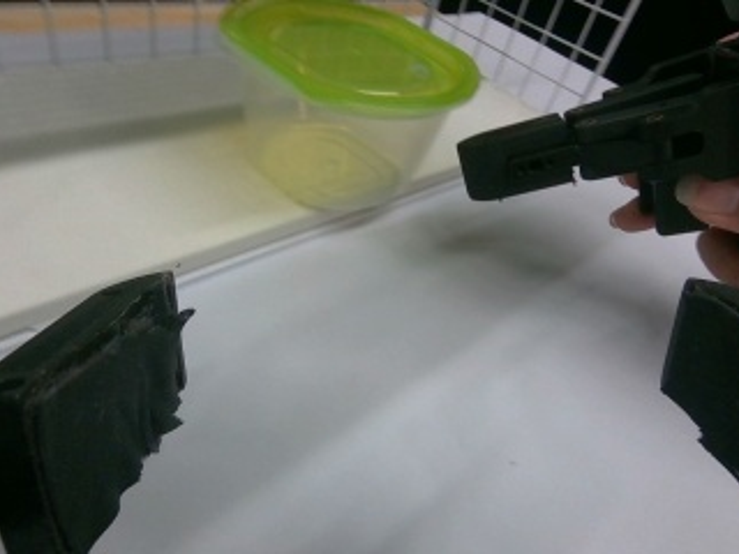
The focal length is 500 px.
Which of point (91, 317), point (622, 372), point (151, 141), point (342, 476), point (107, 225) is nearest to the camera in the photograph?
point (91, 317)

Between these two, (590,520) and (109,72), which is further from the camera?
(109,72)

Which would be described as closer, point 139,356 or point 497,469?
point 139,356

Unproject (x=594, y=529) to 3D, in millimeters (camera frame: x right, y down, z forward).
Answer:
(71, 80, 156)

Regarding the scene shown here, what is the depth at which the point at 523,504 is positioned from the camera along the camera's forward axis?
15.8 centimetres

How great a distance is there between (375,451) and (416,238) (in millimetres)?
116

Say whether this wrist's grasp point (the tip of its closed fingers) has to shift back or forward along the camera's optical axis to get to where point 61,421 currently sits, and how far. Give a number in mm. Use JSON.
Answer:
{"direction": "back", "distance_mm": 53}

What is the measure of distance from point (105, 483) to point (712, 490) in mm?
198

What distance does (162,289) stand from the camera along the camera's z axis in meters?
0.082

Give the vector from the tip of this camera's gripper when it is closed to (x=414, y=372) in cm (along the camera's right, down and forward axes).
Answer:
(0.5, 2.9, 7.4)

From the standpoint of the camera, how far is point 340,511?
0.145 metres

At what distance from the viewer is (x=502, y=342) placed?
0.207m

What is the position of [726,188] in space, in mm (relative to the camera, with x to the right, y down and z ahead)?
(123, -31, 169)

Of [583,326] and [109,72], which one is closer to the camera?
[583,326]

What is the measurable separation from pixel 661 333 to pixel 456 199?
122 millimetres

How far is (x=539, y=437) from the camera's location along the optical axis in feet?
0.582

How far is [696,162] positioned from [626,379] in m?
0.092

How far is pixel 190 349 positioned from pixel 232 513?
5.9cm

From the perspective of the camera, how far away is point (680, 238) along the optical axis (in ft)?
0.985

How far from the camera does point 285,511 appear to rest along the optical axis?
0.465 ft

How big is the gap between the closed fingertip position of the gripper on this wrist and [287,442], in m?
0.074

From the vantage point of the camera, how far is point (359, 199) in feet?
0.754

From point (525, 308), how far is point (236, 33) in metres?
0.166

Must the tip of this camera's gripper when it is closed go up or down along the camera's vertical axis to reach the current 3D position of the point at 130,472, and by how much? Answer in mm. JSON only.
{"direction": "down", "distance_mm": 22}

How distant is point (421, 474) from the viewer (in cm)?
15.8

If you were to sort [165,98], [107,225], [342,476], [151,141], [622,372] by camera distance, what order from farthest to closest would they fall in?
[165,98] > [151,141] > [622,372] > [107,225] > [342,476]

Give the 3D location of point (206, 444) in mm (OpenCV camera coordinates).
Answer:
(-49, 51, 151)
